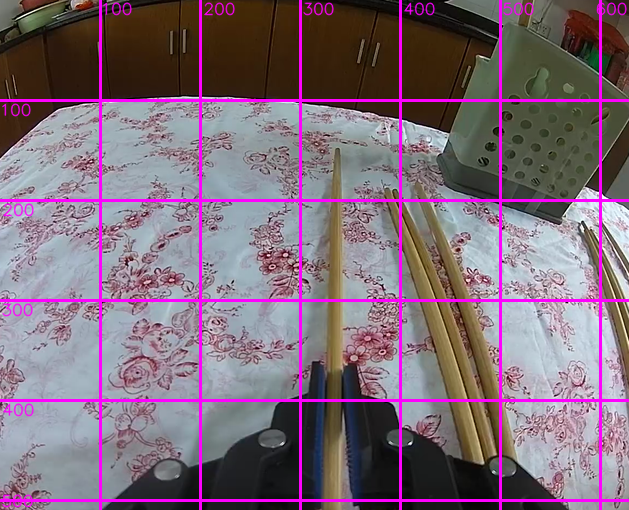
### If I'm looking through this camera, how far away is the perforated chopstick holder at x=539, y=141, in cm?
~18.8 centimeters.

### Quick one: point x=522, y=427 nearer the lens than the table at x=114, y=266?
Yes.

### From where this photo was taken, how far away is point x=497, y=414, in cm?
~10.9 centimeters.

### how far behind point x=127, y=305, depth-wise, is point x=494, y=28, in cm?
~86.4 centimeters.

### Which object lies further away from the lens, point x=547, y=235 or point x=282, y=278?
Point x=547, y=235.

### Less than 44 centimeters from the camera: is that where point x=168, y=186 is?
Yes.

